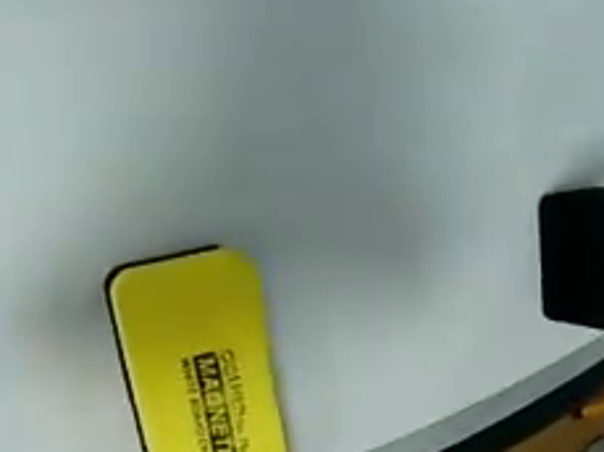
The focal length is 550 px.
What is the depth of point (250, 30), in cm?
21.0
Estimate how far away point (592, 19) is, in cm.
28.9
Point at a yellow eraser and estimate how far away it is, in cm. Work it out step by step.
Pixel: (193, 327)
Edge pixels: (137, 415), (275, 384)
Size in the image = √((275 - 137)² + (415 - 384)²) = 141 px
True size ≈ 4.9 cm
Distance = focal length × true size / size in the image = 550 × 4.9 / 141 = 19.1 cm
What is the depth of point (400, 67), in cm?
23.5
